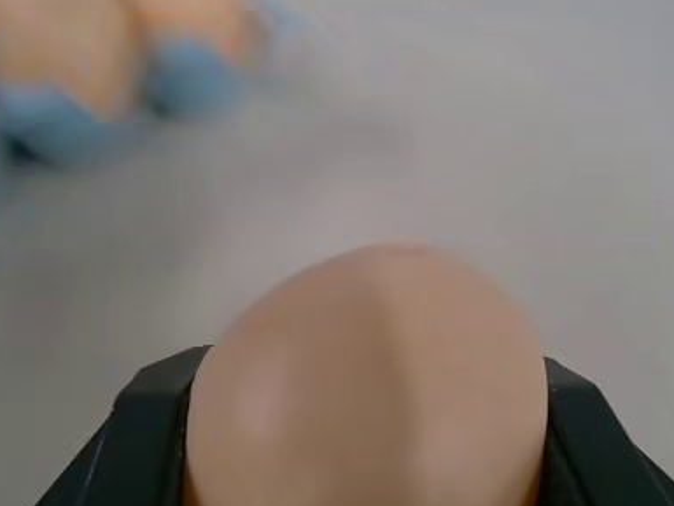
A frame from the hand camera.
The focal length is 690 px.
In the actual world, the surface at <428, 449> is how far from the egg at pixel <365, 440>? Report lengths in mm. 6 millimetres
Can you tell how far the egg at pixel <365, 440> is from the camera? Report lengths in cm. 6 centimetres
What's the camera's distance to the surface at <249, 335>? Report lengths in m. 0.07 metres
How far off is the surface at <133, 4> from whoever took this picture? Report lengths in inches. 8 inches
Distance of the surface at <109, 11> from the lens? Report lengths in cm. 20 centimetres
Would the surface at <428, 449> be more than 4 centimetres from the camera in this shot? yes
